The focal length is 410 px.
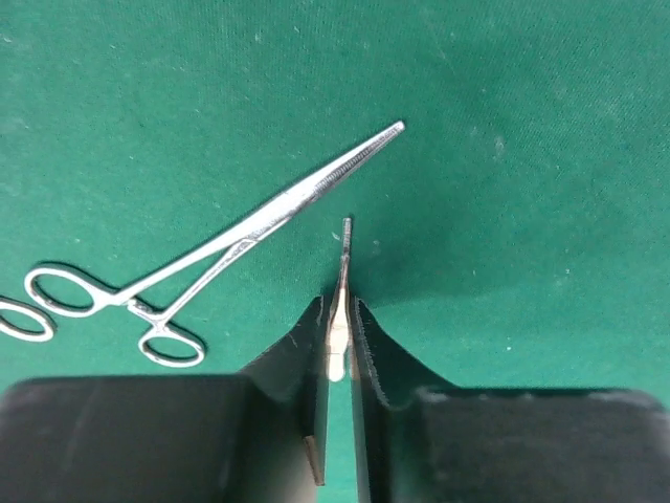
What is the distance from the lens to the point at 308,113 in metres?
0.099

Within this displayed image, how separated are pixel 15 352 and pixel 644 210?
0.268m

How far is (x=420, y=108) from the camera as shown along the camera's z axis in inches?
3.76

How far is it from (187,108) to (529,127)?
82 mm

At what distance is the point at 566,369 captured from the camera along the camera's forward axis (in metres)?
0.172

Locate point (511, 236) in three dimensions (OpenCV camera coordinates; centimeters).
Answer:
(5.0, -0.6, 12.1)

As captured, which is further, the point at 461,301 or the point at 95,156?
the point at 461,301

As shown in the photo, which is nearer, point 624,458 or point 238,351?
point 624,458

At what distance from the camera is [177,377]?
34 millimetres

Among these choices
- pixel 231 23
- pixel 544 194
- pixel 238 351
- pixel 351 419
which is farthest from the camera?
pixel 351 419

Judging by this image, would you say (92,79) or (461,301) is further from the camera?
(461,301)

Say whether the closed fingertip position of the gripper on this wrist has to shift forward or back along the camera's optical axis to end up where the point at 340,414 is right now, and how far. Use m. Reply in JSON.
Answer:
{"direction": "forward", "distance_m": 0.071}

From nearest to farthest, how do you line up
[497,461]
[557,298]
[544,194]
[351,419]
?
[497,461], [544,194], [557,298], [351,419]

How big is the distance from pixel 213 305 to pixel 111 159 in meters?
0.066

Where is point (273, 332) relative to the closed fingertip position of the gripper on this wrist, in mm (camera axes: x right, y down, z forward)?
(-27, 13, 20)

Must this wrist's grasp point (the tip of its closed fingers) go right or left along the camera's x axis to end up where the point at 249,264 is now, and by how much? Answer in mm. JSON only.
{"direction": "left", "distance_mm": 30}

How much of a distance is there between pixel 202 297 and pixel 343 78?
10.0 cm

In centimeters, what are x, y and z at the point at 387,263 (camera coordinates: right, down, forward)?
(1.4, 0.2, 13.4)

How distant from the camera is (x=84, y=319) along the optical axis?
0.174 m

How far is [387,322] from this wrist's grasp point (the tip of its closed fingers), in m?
0.021

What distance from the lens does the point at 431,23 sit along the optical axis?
0.082 metres

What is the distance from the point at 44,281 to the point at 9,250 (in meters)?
0.017

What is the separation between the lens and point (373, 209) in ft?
0.388

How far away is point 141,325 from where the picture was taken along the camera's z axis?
0.174 m

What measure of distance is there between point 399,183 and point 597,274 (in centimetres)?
7.2

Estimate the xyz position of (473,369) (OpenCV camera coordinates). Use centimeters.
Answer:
(5.6, 4.8, 17.7)

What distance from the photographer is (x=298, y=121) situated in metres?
0.100
